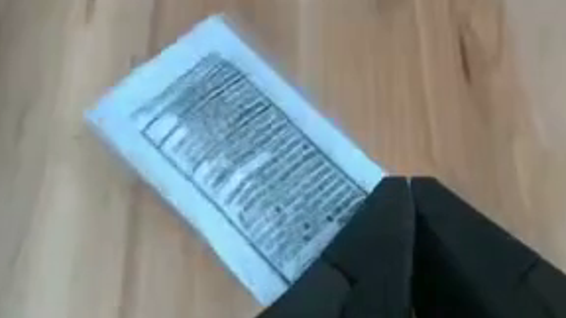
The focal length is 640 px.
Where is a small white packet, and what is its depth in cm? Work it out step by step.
Position in the image: (252, 163)
Edges: (178, 210), (297, 91)
Size in the image = √((297 − 178)² + (210 − 91)²) = 168 px
Real size ≈ 3.2 cm
Depth = focal length × real size ÷ size in the image = 640 × 3.2 ÷ 168 = 12.2 cm
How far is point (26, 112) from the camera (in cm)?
13.6
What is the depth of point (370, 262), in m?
0.074
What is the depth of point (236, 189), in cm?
11.6
